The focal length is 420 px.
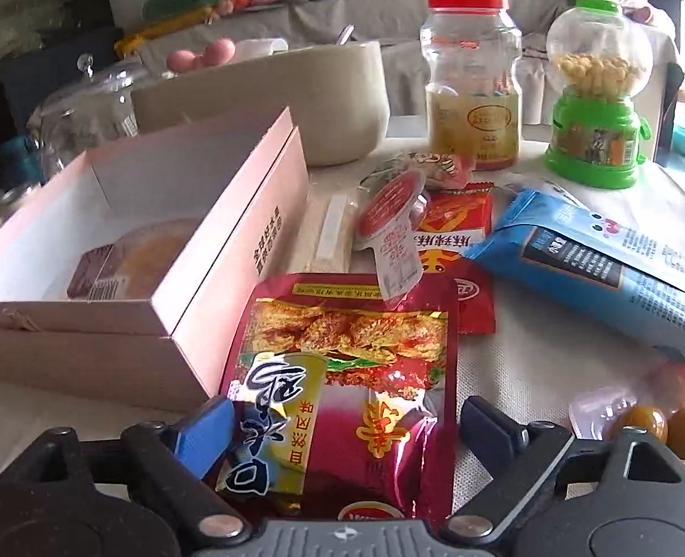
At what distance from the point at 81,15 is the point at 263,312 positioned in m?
2.686

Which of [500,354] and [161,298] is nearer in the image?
[161,298]

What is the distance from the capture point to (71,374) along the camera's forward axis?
17.4 cm

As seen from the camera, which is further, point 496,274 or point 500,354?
point 496,274

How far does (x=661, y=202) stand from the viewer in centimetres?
25.6

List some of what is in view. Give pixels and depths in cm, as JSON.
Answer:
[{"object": "blue bag", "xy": [612, 270], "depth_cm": 17.1}, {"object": "red lid", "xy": [468, 0], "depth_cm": 25.6}, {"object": "red-lidded plastic jar", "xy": [471, 77], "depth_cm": 28.9}, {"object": "open box", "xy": [203, 281], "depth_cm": 16.4}, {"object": "green candy dispenser", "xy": [598, 94], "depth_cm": 26.0}, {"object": "beige tub", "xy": [283, 94], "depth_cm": 31.1}]

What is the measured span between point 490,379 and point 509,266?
59 millimetres

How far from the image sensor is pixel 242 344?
7.15 inches

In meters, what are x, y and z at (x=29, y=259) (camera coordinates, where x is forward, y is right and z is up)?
(0.253, -0.234, 0.018)

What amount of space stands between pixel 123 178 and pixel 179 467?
323mm

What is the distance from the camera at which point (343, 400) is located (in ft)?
0.485

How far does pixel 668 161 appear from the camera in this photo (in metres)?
1.564

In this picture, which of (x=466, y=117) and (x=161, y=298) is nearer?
(x=161, y=298)

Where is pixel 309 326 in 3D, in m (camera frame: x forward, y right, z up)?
(0.180, -0.014, -0.021)

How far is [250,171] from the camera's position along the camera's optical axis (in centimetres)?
21.1

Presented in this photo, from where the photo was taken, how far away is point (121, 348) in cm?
15.1

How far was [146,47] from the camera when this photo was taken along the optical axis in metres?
1.918

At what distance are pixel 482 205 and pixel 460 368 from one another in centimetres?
12.4
